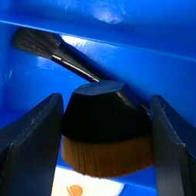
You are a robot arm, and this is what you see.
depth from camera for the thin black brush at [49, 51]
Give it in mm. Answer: 230 mm
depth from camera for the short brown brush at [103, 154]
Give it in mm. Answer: 131 mm
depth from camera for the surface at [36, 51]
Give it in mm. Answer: 232 mm
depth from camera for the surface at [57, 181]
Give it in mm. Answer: 239 mm
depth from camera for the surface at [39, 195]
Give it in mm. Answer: 111 mm
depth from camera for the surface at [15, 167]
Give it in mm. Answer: 84 mm
